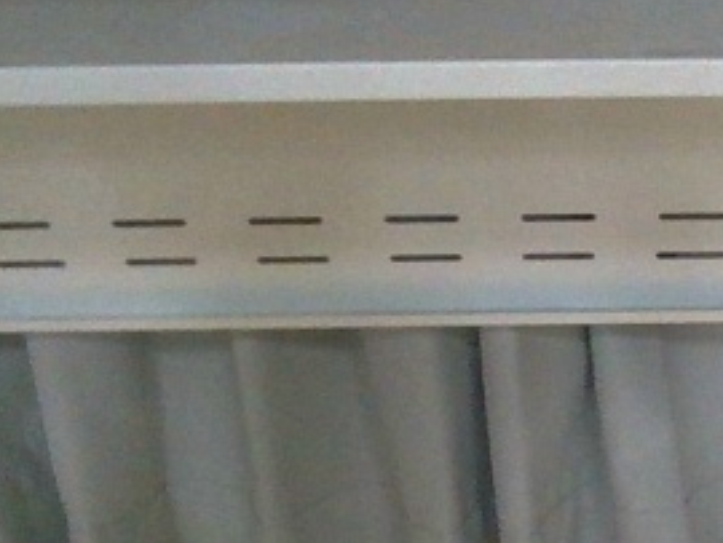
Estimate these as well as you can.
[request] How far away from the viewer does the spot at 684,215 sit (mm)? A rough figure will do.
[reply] 653 millimeters
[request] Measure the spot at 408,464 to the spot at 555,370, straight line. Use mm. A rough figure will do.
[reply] 137 millimeters
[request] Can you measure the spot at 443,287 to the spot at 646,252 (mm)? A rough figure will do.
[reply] 137 millimeters
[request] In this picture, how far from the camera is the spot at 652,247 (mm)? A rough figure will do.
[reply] 664 millimeters
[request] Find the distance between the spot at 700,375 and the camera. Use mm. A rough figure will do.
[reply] 809 millimeters
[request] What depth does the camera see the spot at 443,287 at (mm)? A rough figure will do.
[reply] 718 millimeters
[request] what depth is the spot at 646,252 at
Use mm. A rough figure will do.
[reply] 667 millimeters
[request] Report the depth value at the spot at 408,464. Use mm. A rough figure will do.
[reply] 812 millimeters
